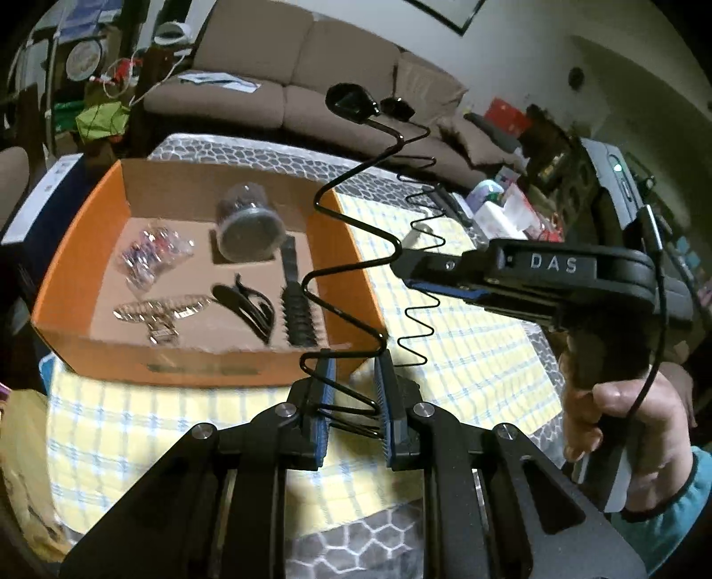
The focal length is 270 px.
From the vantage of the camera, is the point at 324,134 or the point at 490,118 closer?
the point at 324,134

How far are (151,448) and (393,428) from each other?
22.4 centimetres

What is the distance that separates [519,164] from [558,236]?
121.0cm

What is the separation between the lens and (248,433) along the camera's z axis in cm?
6.9

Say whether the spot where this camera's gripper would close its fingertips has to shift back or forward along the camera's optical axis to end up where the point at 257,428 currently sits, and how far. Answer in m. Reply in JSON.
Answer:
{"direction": "back", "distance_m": 0.059}

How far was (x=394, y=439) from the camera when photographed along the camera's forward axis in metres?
0.069

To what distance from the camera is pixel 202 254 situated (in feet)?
1.004

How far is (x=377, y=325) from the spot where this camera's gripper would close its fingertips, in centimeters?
10.2

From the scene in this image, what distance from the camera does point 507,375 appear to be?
1.288 ft

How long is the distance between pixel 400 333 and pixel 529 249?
0.281 m

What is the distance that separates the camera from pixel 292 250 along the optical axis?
1.192ft

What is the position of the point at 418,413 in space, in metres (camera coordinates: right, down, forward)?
(0.020, 0.039, 0.078)

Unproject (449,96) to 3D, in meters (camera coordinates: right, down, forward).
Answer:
(0.644, -1.281, 1.450)

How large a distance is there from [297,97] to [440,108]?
0.999 m

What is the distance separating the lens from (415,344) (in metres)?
0.361

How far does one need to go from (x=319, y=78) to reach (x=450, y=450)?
1703 mm

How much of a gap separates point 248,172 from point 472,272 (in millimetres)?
300

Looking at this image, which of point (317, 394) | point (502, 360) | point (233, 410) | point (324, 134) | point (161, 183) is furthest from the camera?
point (324, 134)

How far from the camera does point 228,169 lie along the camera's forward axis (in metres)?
0.299

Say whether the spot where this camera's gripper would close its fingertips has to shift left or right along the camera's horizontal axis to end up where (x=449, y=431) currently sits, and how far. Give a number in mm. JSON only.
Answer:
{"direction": "right", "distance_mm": 28}

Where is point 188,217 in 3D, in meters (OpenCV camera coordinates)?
(-0.229, -0.097, 0.324)

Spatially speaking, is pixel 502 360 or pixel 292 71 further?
pixel 292 71

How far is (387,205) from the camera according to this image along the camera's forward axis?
587mm

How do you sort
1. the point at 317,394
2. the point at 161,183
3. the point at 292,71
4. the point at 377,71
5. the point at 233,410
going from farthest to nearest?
1. the point at 377,71
2. the point at 292,71
3. the point at 161,183
4. the point at 233,410
5. the point at 317,394

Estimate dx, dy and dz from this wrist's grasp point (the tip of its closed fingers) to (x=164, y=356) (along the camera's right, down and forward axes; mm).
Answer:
(-128, 13, 20)

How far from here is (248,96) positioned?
82.4cm

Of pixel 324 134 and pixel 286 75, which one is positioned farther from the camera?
pixel 286 75
